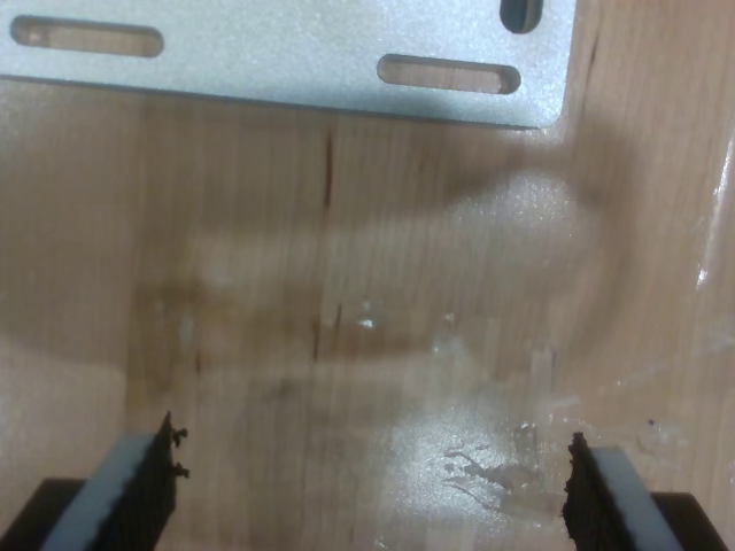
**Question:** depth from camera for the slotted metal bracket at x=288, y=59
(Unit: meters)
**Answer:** Looks like 0.148 m.

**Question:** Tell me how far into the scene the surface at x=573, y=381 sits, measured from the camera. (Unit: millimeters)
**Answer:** 168 mm, roughly.

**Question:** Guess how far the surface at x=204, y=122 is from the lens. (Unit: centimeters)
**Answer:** Its depth is about 15.2 cm.

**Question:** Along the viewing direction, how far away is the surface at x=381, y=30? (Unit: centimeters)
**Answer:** Maybe 14.8 cm.

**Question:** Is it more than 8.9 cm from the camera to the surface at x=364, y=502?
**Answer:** Yes

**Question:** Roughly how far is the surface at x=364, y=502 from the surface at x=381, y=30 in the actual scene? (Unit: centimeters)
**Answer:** I get 10.9 cm.

